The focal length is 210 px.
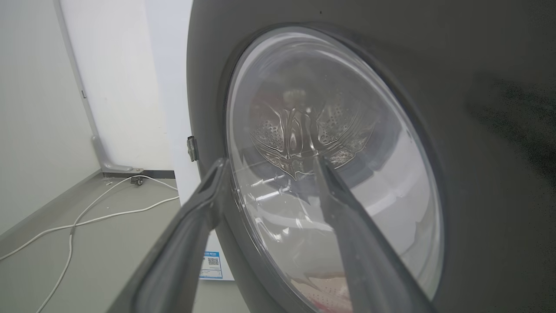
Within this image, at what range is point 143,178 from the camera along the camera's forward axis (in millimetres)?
1124

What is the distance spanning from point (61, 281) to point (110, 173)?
633 mm

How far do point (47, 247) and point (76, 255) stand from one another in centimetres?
14.1

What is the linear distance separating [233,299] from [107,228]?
24.48 inches

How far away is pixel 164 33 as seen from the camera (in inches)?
13.90

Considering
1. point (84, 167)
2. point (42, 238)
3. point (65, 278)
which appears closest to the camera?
point (65, 278)

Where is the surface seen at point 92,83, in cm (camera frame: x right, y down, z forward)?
(-85.8, -30.6, 95.8)

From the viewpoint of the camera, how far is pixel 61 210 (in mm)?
904

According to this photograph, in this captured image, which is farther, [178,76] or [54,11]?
[54,11]

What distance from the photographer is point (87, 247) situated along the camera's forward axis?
73.9 cm

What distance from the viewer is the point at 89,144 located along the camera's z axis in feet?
3.394

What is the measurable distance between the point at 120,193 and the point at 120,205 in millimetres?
106

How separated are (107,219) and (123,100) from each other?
54.1 cm

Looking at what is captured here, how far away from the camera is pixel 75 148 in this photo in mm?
957

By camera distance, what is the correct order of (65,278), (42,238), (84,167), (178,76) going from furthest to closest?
(84,167)
(42,238)
(65,278)
(178,76)

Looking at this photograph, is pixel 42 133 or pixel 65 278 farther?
pixel 42 133

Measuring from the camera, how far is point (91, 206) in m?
0.945

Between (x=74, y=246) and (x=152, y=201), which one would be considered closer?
(x=74, y=246)

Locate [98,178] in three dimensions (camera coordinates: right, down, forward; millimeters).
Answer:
(-954, 159, 1108)

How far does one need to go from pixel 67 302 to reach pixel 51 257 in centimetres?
24.2

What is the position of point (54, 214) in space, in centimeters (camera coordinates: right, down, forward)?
(-96.6, 28.6, 87.1)

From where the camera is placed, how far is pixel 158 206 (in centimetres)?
95.1

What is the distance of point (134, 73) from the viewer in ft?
3.071
